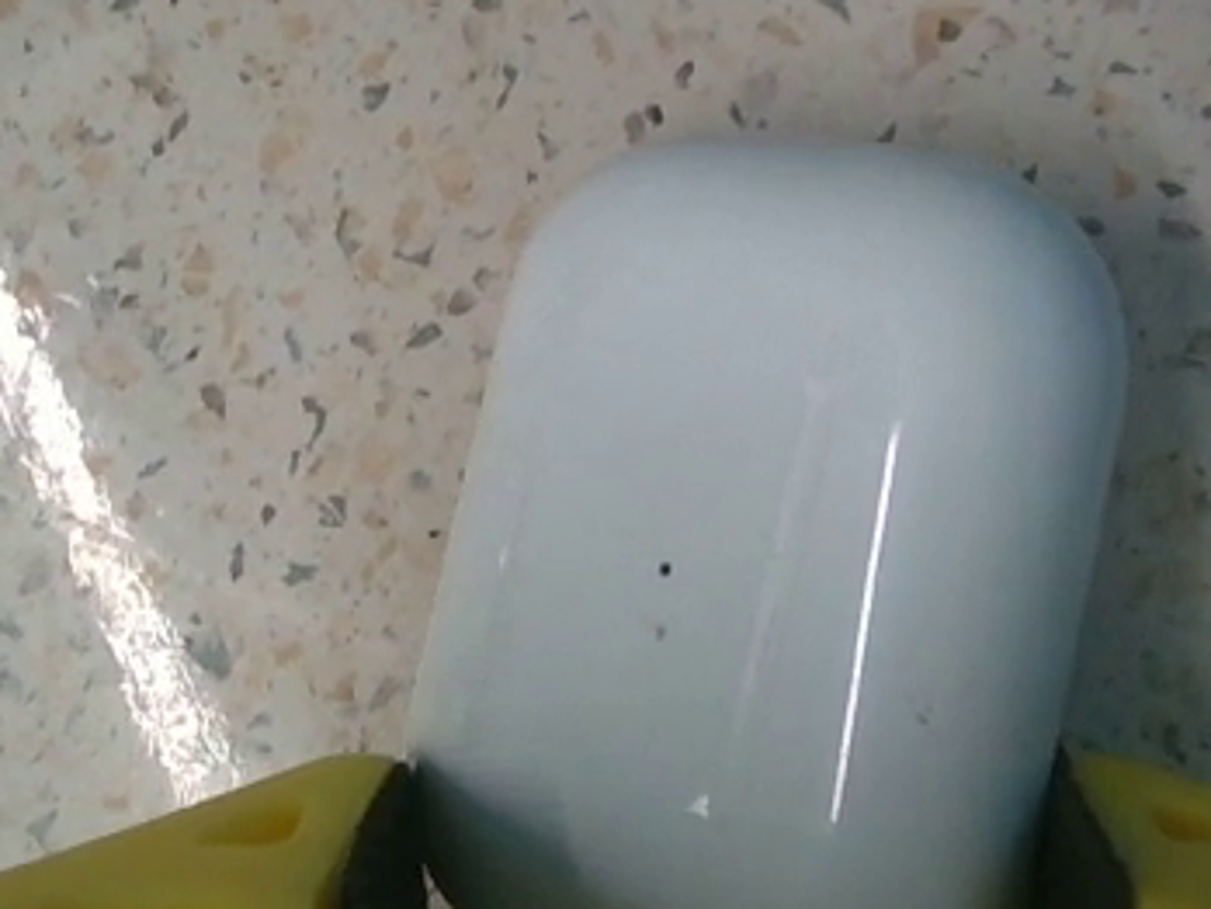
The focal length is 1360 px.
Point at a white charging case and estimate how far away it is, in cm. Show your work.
Location: (782, 515)
Endpoints: (452, 531), (1071, 672)
Span in pixels = √((1071 − 452)² + (672 − 531)²) = 635 px
True span ≈ 4.3 cm
Distance = focal length × true span ÷ span in pixels = 1360 × 4.3 ÷ 635 = 9.2 cm
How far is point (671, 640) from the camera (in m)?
0.09
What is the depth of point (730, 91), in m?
0.11
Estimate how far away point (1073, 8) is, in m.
0.11
